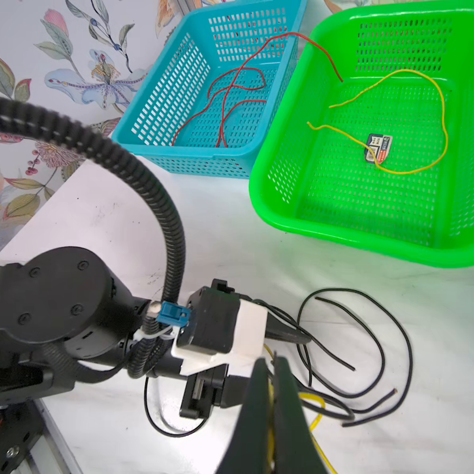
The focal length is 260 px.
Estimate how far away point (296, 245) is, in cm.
37.7
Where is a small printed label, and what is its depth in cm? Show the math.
Position in the image: (377, 147)
Edges: (377, 163), (380, 134)
Size in pixels = √((380 − 377)² + (163 − 134)²) = 29 px
Physical size ≈ 4.6 cm
Depth = focal length × physical size / size in pixels = 260 × 4.6 / 29 = 41.2 cm
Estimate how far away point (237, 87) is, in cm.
56.0
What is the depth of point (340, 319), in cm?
32.1
